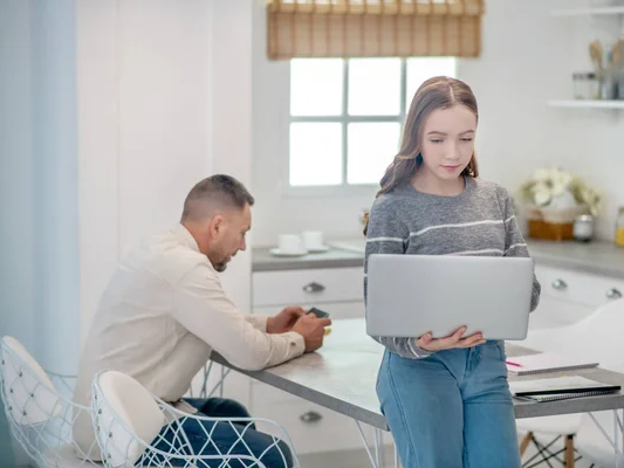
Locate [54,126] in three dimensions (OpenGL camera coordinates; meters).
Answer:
(-0.88, 0.36, -3.95)

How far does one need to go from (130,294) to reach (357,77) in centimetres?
241

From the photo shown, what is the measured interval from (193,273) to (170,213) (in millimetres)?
1252

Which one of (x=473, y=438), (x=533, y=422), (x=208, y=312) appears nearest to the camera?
(x=473, y=438)

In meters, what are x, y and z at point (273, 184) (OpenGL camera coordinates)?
(-0.17, 0.22, -5.24)

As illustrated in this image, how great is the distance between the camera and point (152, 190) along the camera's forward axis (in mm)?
4386

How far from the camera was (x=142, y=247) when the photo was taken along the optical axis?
10.8ft

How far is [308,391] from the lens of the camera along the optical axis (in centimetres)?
290

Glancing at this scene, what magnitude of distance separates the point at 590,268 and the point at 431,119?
232 centimetres

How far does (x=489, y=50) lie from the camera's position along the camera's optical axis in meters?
5.52

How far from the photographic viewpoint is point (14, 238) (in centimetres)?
353

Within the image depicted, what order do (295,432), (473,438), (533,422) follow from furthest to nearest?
(295,432), (533,422), (473,438)

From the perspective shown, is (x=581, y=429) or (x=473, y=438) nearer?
(x=473, y=438)

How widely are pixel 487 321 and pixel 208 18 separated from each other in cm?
235

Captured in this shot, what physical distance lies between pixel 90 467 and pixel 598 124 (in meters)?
3.32

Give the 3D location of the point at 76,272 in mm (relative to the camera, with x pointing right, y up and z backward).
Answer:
(-865, -140, -4268)

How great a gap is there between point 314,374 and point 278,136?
2.35 meters

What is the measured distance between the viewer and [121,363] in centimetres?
323

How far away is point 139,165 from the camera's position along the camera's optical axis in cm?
436

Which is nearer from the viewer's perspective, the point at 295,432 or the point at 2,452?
the point at 2,452

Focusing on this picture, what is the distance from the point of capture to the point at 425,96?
2550mm

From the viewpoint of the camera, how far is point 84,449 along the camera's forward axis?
10.5 ft
